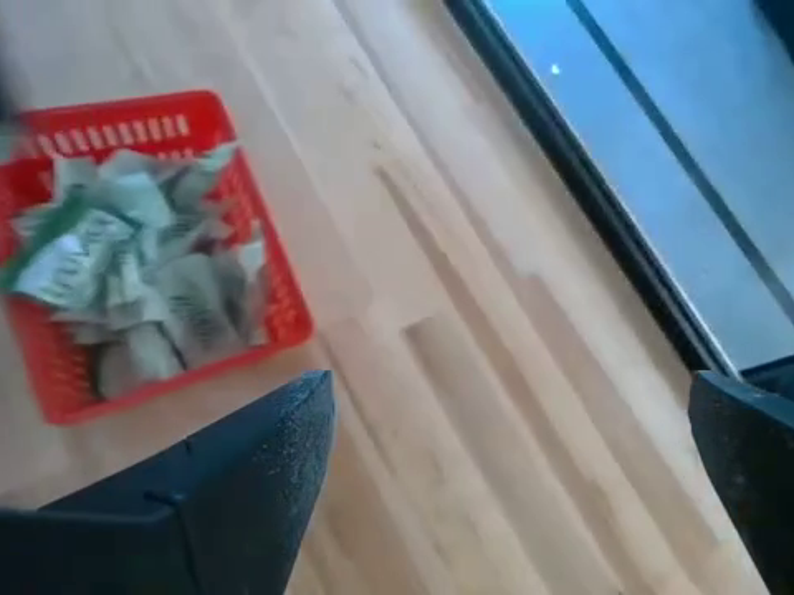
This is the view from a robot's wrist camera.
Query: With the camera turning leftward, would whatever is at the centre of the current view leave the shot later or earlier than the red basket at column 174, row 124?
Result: Earlier.
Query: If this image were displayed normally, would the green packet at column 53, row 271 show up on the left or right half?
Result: Left.
